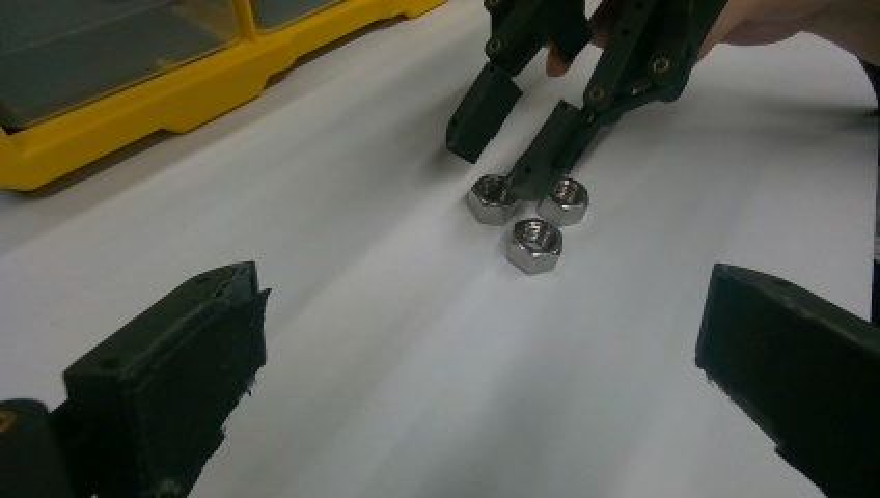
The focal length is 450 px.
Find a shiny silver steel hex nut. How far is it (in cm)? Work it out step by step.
Position in the image: (536, 241)
Endpoints: (527, 273), (543, 221)
Apparent span = √((543 − 527)² + (273 − 221)²) = 54 px
Physical span ≈ 2.3 cm
Distance = focal length × physical span / apparent span = 450 × 2.3 / 54 = 19.2 cm
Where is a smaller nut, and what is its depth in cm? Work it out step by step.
Position in the image: (490, 202)
Endpoints: (480, 178), (502, 223)
Apparent span = √((502 − 480)² + (223 − 178)²) = 50 px
Physical span ≈ 2.3 cm
Distance = focal length × physical span / apparent span = 450 × 2.3 / 50 = 20.7 cm
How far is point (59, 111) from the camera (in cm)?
19.5
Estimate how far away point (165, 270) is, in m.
0.180
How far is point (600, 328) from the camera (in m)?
0.180
